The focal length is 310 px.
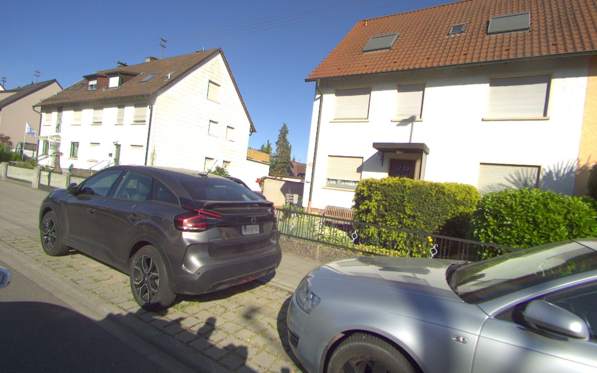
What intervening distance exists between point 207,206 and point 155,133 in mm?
18586

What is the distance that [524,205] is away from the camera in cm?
496

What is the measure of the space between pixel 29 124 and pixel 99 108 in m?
21.7

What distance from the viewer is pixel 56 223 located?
4.64 meters

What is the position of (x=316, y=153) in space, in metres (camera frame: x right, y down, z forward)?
(0.70, -1.72, 13.09)

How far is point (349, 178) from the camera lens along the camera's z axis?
40.8 ft

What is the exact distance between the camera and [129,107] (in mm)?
20878

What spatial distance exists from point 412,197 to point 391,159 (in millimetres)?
5427

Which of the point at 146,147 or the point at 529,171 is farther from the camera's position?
the point at 146,147

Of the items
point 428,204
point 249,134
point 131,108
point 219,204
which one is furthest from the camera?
point 249,134

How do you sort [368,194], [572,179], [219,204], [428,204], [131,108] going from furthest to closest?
[131,108]
[572,179]
[368,194]
[428,204]
[219,204]

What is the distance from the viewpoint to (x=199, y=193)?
11.4 feet

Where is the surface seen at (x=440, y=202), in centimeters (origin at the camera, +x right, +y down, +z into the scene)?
(296, 15, 647)

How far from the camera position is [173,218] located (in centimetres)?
322

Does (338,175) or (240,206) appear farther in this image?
(338,175)

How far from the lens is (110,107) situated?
2217 centimetres

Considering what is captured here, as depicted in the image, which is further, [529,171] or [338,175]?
[338,175]

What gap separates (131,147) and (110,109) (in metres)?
3.98

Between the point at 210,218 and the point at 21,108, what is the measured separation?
46414 millimetres

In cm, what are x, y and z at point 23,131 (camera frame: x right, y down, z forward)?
(-3255, -720, 3613)

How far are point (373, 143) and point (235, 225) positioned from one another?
9.49 metres

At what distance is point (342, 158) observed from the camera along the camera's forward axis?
12641 mm

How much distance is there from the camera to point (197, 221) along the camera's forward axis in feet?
10.5
